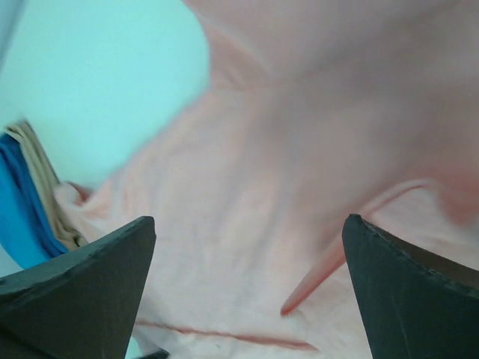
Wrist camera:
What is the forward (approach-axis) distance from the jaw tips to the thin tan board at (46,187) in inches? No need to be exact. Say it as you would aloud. Eight inches.
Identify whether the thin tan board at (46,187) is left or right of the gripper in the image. Left.
